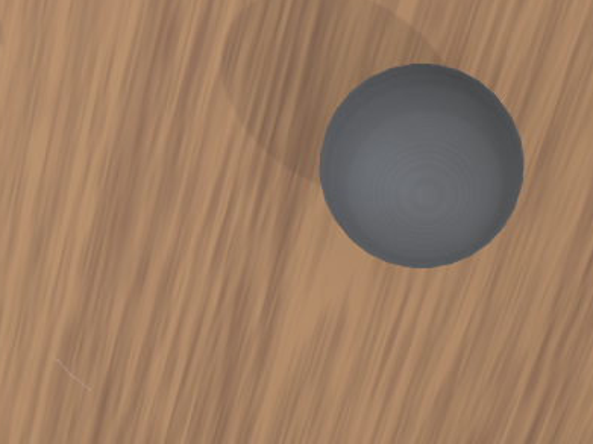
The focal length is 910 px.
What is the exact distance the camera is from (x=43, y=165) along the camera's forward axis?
0.958 feet

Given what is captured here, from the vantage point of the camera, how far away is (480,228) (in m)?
0.234

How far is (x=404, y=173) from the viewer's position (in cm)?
22.5

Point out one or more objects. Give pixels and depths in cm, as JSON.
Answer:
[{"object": "ball", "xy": [422, 165], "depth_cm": 22.4}]

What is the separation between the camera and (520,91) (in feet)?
0.891

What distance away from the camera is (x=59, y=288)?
305mm

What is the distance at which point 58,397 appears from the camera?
12.52 inches
